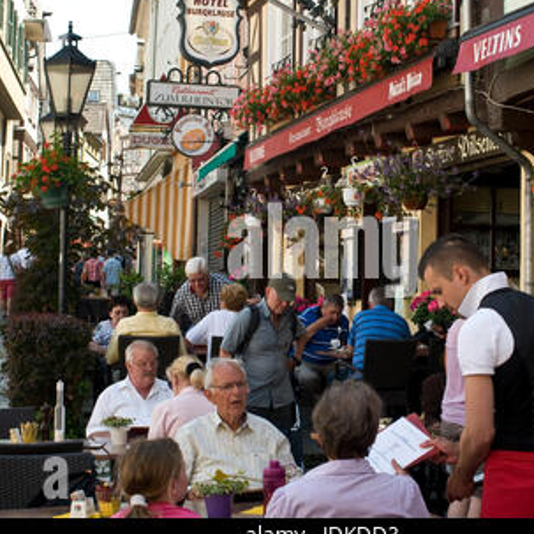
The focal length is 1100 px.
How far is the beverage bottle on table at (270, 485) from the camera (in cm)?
438.7
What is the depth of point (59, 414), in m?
6.426
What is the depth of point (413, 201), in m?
12.289
